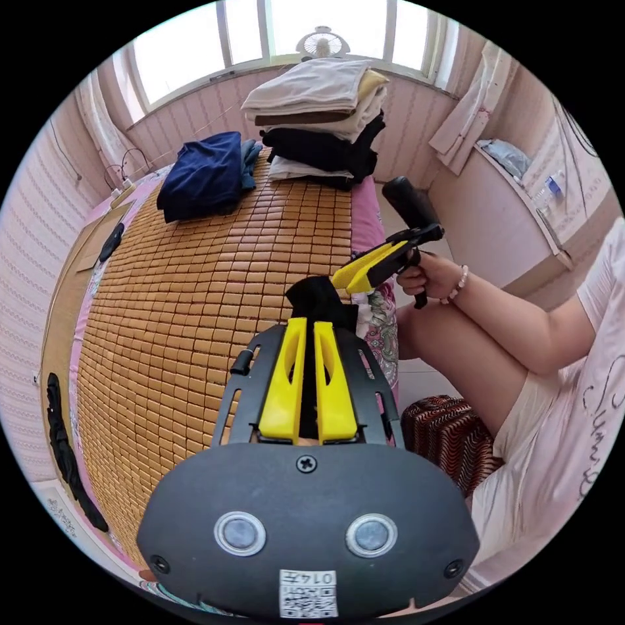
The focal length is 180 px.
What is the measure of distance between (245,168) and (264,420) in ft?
2.407

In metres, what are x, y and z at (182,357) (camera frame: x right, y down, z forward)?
(-0.287, 0.097, 0.342)

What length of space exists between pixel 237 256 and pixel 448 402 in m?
1.012

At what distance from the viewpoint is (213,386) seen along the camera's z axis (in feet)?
1.049

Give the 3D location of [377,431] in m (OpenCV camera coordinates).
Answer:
(0.025, 0.045, 0.059)

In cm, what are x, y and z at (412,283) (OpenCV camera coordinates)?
(16.2, -4.7, 27.4)

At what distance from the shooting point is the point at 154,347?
0.351m

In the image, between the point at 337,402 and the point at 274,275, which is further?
the point at 274,275

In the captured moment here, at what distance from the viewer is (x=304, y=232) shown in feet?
1.430

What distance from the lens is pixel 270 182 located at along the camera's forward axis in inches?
20.59

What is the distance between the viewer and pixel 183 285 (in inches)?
15.98

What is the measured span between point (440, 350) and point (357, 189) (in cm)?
50.5

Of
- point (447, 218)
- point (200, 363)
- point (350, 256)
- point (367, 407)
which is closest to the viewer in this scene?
point (367, 407)

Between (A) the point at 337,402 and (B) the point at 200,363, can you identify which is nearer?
(A) the point at 337,402

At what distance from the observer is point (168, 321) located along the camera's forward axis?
1.226ft

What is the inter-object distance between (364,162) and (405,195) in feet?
1.189

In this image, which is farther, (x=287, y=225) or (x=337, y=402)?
(x=287, y=225)

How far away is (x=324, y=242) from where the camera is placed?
0.422 metres

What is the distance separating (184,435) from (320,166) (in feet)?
2.503

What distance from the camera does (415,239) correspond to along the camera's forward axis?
0.217 m

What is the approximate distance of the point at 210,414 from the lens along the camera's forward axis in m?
0.301

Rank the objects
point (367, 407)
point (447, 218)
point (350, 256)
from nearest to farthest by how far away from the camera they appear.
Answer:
point (367, 407) < point (350, 256) < point (447, 218)

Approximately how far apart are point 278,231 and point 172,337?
36.7cm
